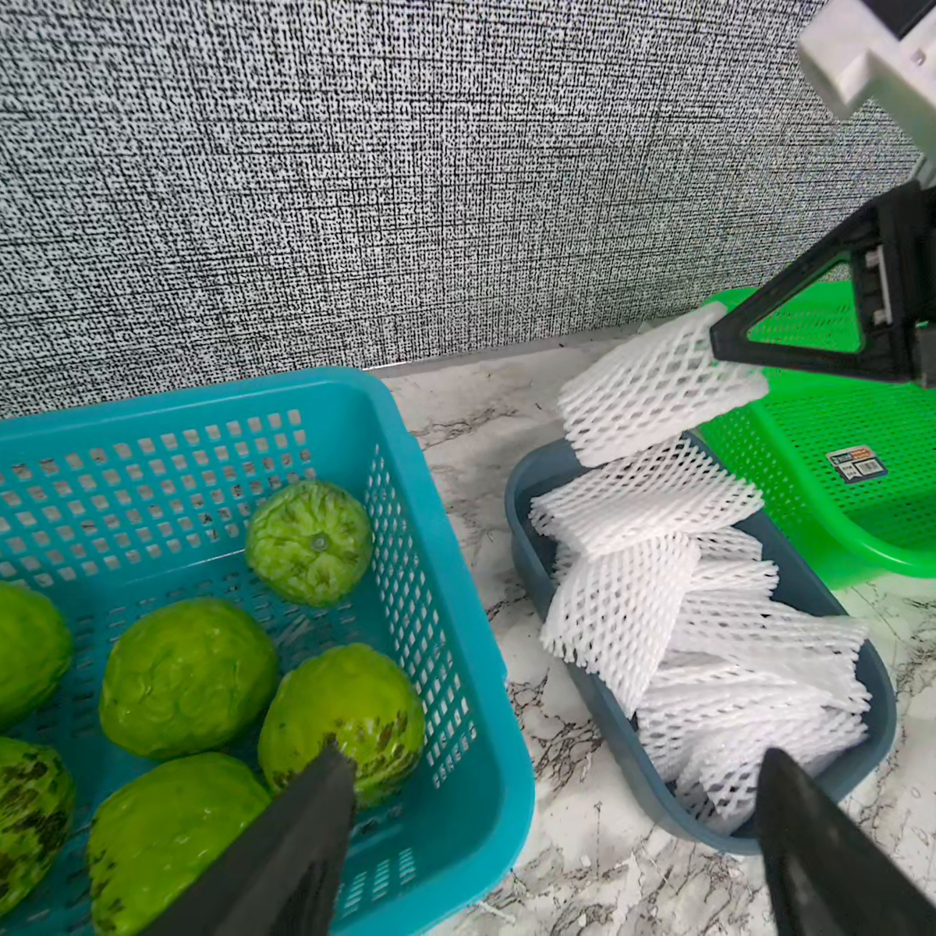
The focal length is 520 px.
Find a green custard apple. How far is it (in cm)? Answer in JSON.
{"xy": [346, 700], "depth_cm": 23.0}
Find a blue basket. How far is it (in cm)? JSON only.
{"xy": [97, 505], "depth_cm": 28.3}
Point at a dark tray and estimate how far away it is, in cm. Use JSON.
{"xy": [549, 466], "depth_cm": 35.6}
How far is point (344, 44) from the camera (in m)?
0.318
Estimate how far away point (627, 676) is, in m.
0.261
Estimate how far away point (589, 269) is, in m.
0.525
